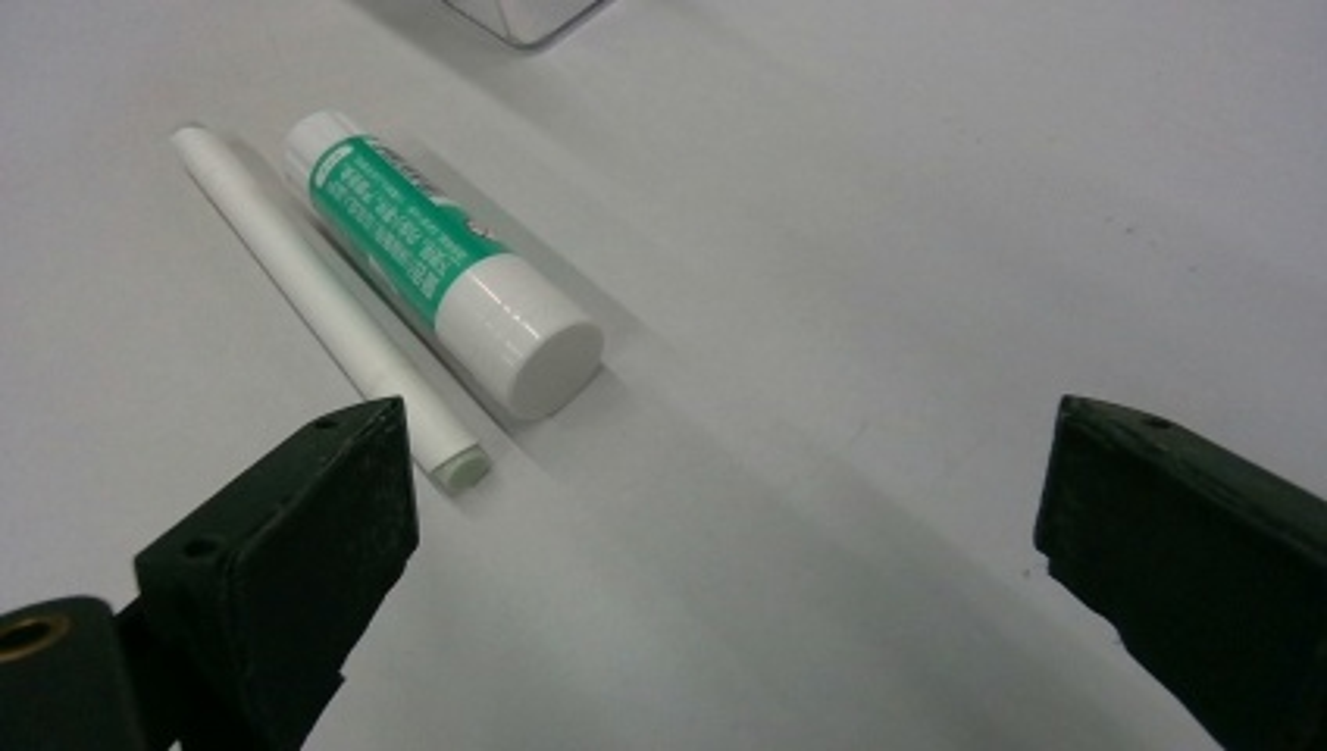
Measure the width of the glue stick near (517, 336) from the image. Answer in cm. I'd put it at 2.5 cm.
